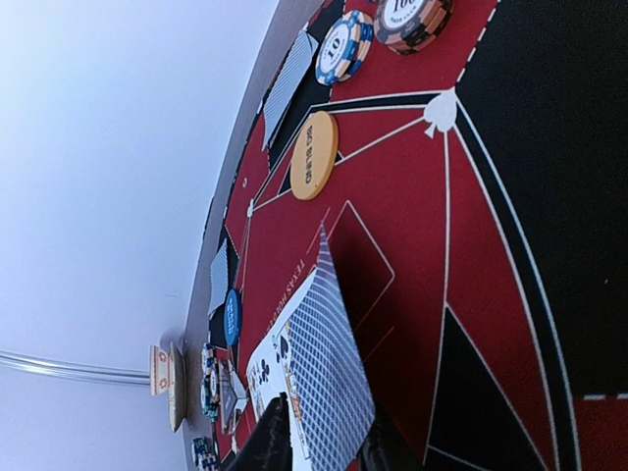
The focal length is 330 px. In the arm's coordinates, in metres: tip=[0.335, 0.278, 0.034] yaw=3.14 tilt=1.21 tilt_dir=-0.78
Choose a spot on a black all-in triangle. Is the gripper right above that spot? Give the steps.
Black all-in triangle: pixel (476, 431)
Where the gripper would land: (324, 411)
Offset right in the image ≈ 0.039 m
Offset up in the image ≈ -0.004 m
Image right, in the arm's axes = (cos(yaw), sin(yaw)) = (cos(3.14), sin(3.14)) = (-1.000, 0.002)
Image up, in the arm's axes = (-sin(yaw), cos(yaw)) = (-0.002, -1.000)
Move = offset right · image right + offset up · image up = 0.039 · (-1.000, 0.002) + (-0.004) · (-0.002, -1.000) = (-0.039, 0.004) m
New position = tip + move = (0.335, 0.278) + (-0.039, 0.004) = (0.296, 0.282) m
Distance to move = √((-0.039)² + 0.004²) = 0.039 m
Lined up (within 0.02 m)? 0.039 ≥ 0.02, so no
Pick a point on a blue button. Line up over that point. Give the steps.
Blue button: pixel (234, 304)
Where the gripper would land: (324, 411)
Offset right in the image ≈ -0.183 m
Offset up in the image ≈ 0.050 m
Image right, in the arm's axes = (cos(yaw), sin(yaw)) = (cos(3.14), sin(3.14)) = (-1.000, 0.002)
Image up, in the arm's axes = (-sin(yaw), cos(yaw)) = (-0.002, -1.000)
Move = offset right · image right + offset up · image up = -0.183 · (-1.000, 0.002) + 0.050 · (-0.002, -1.000) = (0.183, -0.050) m
New position = tip + move = (0.335, 0.278) + (0.183, -0.050) = (0.518, 0.228) m
Distance to move = √(0.183² + (-0.050)²) = 0.190 m
Already lined up (within 0.02 m)? 0.190 ≥ 0.02, so no
